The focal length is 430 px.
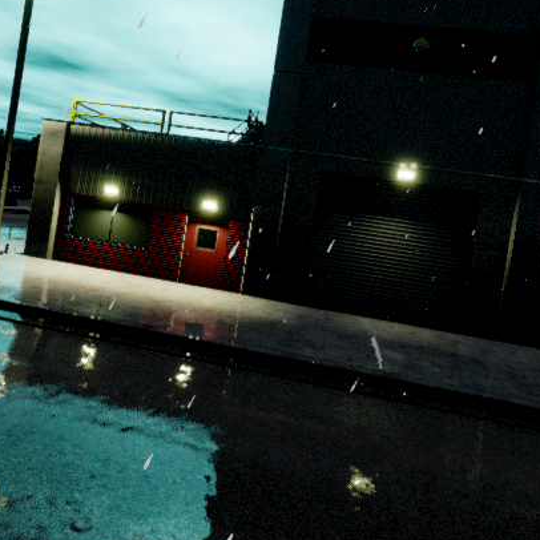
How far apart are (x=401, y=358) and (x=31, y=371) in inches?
289

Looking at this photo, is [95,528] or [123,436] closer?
[95,528]

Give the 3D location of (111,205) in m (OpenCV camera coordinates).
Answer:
(-5.63, -2.37, 14.89)

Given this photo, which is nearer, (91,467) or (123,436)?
(91,467)

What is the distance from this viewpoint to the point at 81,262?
15.2 m

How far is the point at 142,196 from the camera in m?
14.5

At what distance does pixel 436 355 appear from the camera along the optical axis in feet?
34.7

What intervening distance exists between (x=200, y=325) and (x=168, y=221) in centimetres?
566

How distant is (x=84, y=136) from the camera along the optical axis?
1462 centimetres

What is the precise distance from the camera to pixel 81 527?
4.20 metres

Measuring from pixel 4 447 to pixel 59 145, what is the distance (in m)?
12.3

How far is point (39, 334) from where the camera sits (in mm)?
8693

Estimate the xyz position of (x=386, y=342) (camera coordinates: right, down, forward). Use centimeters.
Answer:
(294, 174, 1108)

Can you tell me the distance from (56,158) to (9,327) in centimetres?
808

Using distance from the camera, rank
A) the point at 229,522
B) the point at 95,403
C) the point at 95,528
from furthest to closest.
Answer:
the point at 95,403
the point at 229,522
the point at 95,528

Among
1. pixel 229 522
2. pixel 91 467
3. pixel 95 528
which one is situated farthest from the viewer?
pixel 91 467

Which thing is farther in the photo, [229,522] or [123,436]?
[123,436]

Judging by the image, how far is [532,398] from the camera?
865 cm

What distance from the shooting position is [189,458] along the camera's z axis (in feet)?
18.0

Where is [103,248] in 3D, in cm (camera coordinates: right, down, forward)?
(-586, -87, 1498)

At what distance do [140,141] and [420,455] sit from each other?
12541 mm

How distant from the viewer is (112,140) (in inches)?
570

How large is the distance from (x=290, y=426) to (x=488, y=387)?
4.63 metres
